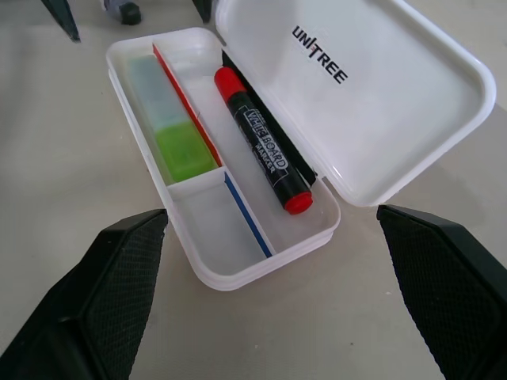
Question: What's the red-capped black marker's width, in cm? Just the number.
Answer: 1.4

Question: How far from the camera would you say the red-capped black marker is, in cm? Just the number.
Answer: 16.4

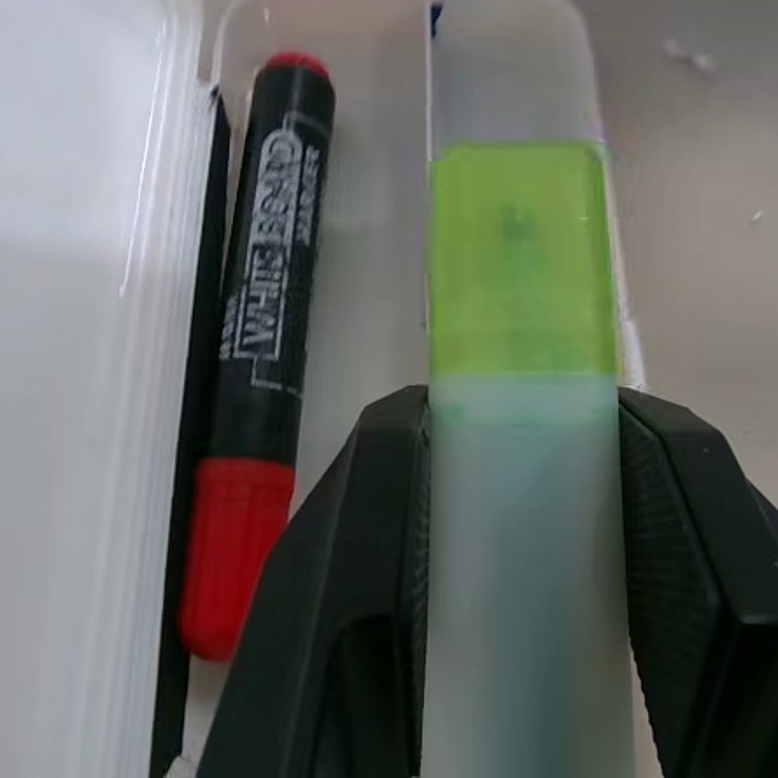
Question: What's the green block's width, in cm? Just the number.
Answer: 2.5

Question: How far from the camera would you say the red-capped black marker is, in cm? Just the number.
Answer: 13.6

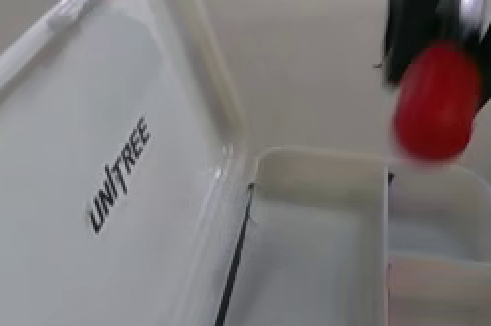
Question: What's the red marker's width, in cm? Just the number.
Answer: 1.9

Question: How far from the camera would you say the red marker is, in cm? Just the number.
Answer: 19.7

